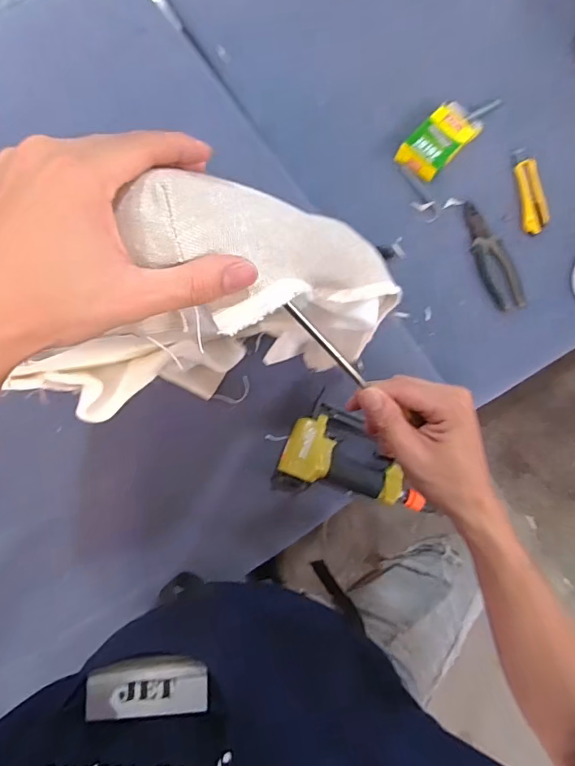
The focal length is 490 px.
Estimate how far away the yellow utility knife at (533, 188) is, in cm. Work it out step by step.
Edge pixels: (521, 149), (534, 236)
Physical size parallel to the image plane ≈ 14.6 cm
Apparent size = √((534 - 521)² + (236 - 149)²) = 88 px
Distance = focal length × physical size / apparent size = 490 × 14.6 / 88 = 81.3 cm
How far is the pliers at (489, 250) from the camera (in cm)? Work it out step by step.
Edge pixels: (467, 201), (513, 309)
Physical size parallel to the image plane ≈ 19.0 cm
Apparent size = √((513 - 467)² + (309 - 201)²) = 117 px
Distance = focal length × physical size / apparent size = 490 × 19.0 / 117 = 79.6 cm
